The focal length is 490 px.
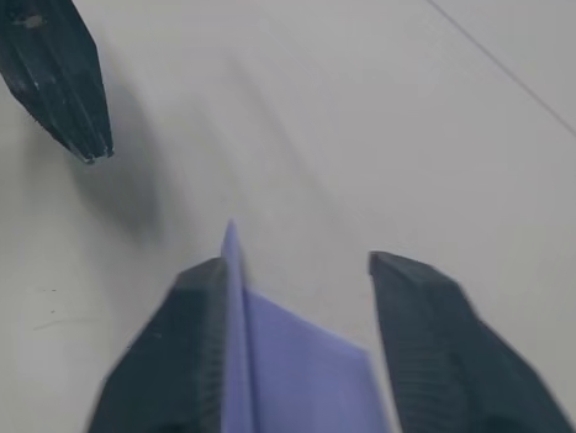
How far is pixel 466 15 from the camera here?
34.0cm

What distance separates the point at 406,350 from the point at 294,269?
0.410 ft

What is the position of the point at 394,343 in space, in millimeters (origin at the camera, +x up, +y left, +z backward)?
(-23, -19, -88)

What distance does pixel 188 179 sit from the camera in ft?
0.75

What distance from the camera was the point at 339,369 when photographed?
172mm

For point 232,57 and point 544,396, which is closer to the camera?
point 544,396

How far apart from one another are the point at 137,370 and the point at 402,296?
45mm

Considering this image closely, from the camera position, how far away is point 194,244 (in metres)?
0.21

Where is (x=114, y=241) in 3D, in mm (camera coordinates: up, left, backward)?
(-11, 75, -205)

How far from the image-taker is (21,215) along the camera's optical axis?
20.8 centimetres

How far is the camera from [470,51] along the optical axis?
0.31m

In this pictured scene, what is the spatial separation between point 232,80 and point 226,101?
0.02 meters

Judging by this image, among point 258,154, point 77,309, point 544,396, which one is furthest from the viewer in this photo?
point 258,154

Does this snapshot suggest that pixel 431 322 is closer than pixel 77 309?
Yes

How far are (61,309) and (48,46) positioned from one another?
3.83 inches

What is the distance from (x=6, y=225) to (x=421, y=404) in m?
0.19

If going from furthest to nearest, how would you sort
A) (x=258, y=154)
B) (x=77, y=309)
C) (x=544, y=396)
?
1. (x=258, y=154)
2. (x=77, y=309)
3. (x=544, y=396)

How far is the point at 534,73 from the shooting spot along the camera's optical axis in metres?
0.30

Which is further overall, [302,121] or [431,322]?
[302,121]

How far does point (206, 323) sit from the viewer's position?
0.07 m

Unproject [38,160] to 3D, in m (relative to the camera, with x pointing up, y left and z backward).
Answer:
(0.027, 0.121, -0.227)

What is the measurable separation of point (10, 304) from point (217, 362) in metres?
0.15

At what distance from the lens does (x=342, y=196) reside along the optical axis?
9.15 inches
